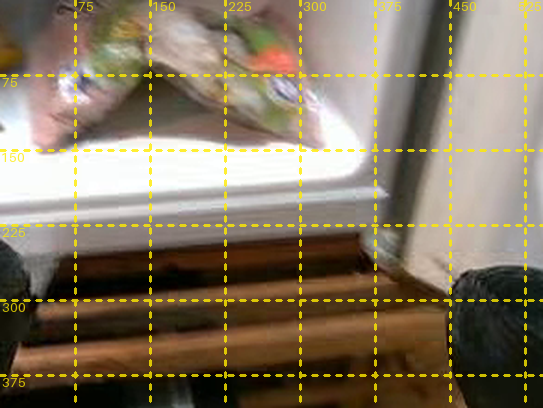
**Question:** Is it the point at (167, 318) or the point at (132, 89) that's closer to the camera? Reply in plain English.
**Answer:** For the point at (167, 318) versus the point at (132, 89), closer to the camera is the point at (167, 318).

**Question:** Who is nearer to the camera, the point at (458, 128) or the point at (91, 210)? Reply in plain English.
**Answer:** Comparing the point at (458, 128) and the point at (91, 210), the smaller distance from the camera belongs to the point at (458, 128).

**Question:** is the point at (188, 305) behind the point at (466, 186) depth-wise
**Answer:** Yes.

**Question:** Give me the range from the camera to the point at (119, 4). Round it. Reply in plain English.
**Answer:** The distance from the camera to the point at (119, 4) is 38 centimeters.

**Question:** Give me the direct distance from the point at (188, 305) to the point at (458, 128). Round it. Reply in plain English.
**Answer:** The segment joining the point at (188, 305) and the point at (458, 128) has a length of 14 centimeters.

